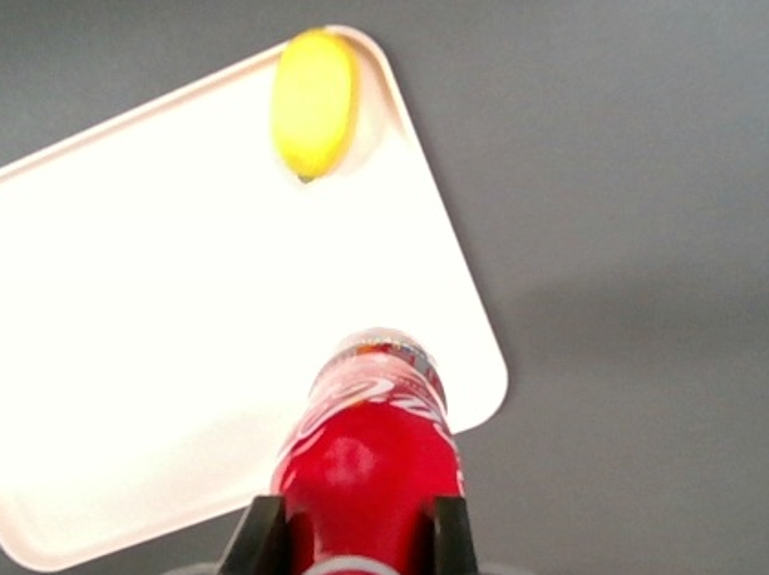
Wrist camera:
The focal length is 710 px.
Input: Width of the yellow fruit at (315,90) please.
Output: 1.8 inches
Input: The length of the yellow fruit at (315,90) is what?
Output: 3.0 inches
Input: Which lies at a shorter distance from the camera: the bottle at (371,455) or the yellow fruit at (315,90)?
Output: the bottle
